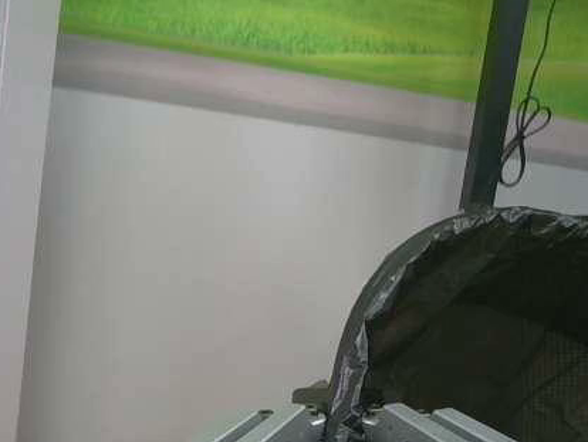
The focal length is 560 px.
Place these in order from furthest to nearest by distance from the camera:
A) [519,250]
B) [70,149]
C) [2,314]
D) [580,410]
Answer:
[70,149] → [2,314] → [580,410] → [519,250]

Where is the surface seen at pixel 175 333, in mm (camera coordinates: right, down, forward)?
(-207, 198, 969)

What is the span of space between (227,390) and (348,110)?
1.763 feet

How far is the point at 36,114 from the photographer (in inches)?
26.04

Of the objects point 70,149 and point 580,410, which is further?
point 70,149

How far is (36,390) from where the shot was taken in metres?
0.949

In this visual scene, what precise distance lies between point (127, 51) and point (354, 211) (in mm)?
464

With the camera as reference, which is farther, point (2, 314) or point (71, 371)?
point (71, 371)

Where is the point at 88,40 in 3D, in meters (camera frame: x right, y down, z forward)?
(-0.335, -0.293, 0.946)

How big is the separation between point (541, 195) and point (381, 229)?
12.19 inches

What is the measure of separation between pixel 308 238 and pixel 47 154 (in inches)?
18.02

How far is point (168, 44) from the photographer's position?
0.957 m

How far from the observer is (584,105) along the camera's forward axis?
1027mm

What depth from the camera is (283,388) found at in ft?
3.213

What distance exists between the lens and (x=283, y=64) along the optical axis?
3.199 ft

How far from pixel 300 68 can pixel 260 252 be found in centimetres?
32.1

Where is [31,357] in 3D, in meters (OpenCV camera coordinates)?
(-0.448, 0.234, 0.945)

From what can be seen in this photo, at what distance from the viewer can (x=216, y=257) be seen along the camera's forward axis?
38.29 inches

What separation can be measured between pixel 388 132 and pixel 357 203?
13.6 centimetres

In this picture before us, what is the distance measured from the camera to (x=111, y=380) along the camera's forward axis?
961 millimetres

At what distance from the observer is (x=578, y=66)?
1.024 metres

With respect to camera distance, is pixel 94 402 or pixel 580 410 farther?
pixel 94 402

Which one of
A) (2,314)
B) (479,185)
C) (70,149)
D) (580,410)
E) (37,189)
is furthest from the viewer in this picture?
(70,149)
